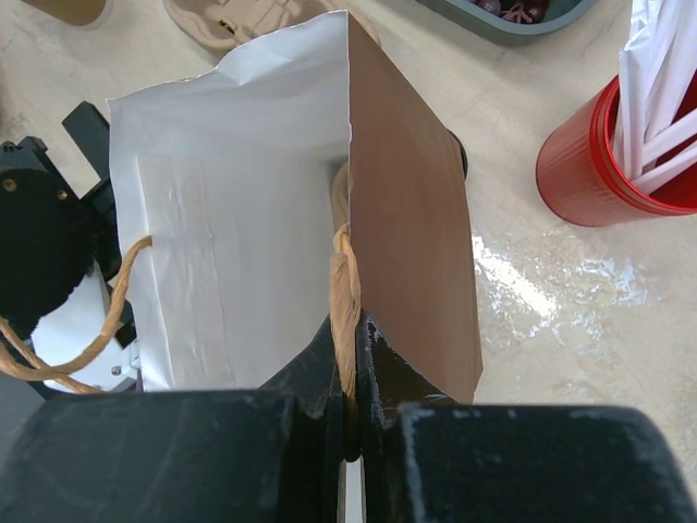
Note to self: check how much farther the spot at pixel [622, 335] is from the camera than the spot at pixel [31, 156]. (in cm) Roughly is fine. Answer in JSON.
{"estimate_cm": 16}
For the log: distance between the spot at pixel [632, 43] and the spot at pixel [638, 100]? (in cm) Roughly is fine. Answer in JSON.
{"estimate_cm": 5}
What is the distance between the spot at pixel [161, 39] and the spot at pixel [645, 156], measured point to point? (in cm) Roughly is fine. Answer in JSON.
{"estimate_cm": 48}
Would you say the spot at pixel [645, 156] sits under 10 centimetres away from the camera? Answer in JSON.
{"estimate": false}
